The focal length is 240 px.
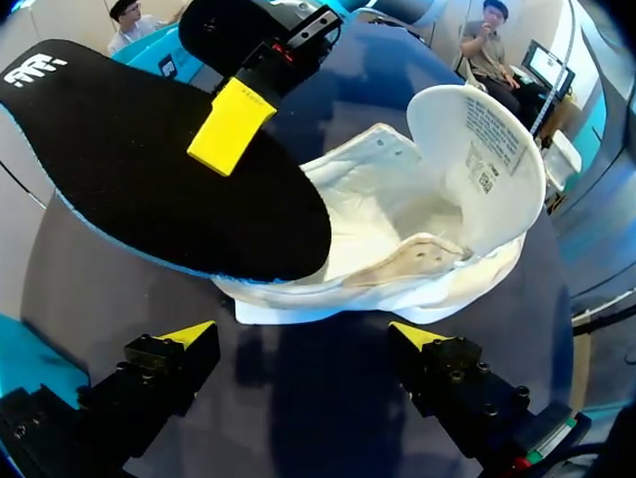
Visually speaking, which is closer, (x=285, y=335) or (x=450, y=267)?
(x=450, y=267)

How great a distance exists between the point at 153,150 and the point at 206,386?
191 mm

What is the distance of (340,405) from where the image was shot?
0.16m

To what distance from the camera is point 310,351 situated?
0.18 meters

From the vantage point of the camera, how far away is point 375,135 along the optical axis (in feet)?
0.39

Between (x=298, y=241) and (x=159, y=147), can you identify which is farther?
(x=298, y=241)

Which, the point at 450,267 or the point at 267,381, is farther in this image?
the point at 267,381

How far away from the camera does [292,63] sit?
118 mm

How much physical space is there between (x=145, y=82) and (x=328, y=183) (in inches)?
4.86

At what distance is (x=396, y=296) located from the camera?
5.43 inches

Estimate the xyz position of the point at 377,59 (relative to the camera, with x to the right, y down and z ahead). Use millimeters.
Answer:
(143, -406, 412)

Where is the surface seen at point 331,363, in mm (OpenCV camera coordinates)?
(13, 102, 174)

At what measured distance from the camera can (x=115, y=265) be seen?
204 millimetres

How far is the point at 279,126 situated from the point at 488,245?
0.28m

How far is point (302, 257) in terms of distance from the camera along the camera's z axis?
111 millimetres

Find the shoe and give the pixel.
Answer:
[383,248]

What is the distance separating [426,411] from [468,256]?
0.08m

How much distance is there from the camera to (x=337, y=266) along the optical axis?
0.18 metres
